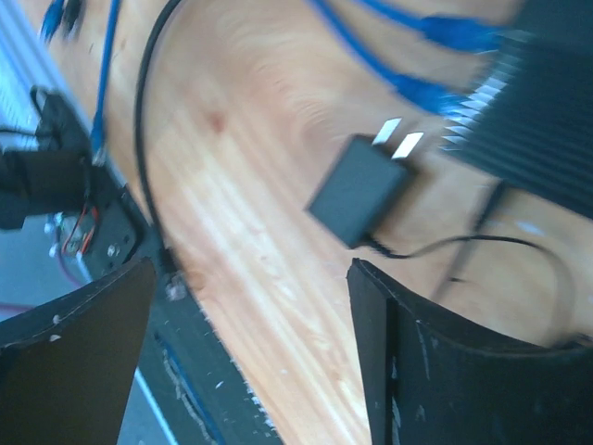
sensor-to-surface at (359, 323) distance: 5.2 inches
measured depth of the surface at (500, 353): 2.5 inches
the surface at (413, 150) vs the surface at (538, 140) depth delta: 2.1 inches
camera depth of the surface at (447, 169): 7.8 inches
